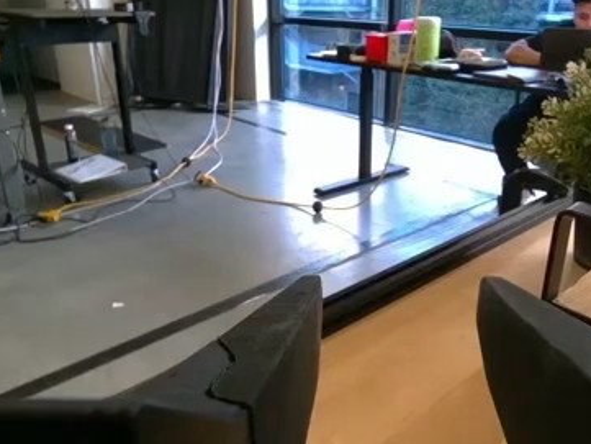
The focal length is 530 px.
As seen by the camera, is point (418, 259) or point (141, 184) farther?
point (141, 184)

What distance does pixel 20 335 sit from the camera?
1911 millimetres

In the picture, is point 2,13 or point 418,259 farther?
point 2,13

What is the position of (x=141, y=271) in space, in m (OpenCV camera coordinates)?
(-0.636, 0.204, 2.311)

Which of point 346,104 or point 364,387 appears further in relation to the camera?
point 346,104

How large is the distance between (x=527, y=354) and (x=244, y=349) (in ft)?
0.141

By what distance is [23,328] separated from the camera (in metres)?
1.951

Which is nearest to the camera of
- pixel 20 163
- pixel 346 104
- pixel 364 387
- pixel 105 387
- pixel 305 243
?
pixel 364 387

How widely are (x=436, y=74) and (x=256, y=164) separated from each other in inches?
63.50

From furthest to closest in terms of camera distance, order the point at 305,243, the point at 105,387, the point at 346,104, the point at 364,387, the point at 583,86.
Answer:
the point at 346,104, the point at 305,243, the point at 105,387, the point at 583,86, the point at 364,387

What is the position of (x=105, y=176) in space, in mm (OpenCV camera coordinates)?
(-1052, -260, 3095)

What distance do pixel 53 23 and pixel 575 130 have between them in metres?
3.135

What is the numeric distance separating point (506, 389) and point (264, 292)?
203.9cm

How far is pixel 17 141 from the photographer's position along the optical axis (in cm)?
313.0

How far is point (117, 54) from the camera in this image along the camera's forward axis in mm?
3297

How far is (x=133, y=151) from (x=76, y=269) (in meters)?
1.304

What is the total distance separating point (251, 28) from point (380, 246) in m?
2.944

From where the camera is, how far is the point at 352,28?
13.496 ft

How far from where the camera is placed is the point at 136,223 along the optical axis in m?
2.766

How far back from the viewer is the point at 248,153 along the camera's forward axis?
377.7 centimetres

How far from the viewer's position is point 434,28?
87.86 inches

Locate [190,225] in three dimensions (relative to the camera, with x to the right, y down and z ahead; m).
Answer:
(-0.513, 0.014, 2.724)

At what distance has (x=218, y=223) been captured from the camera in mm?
2735
